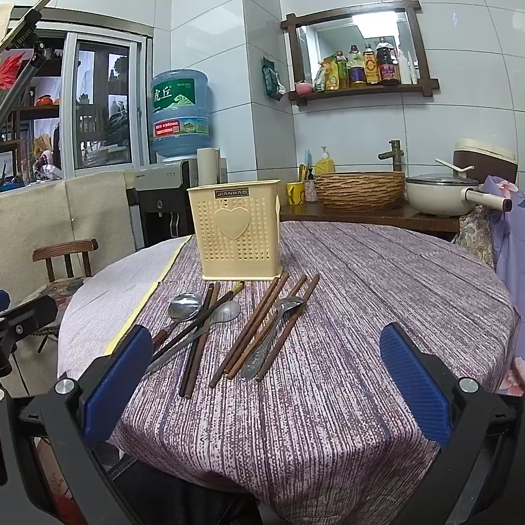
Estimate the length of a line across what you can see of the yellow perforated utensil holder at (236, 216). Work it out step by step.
Real size ≈ 13.1 cm
Opposite edges: (196, 234), (278, 229)
Size in the image = √((278 - 196)² + (234 - 229)²) = 82 px
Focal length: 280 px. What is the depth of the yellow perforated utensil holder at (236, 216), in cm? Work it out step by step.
Depth = focal length × real size / size in the image = 280 × 13.1 / 82 = 44.7 cm
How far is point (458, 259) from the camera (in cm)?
44.5
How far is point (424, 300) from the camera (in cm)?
32.3
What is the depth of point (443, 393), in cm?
6.2
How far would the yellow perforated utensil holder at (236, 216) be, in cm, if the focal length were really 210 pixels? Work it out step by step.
Depth = focal length × real size / size in the image = 210 × 13.1 / 82 = 33.5 cm
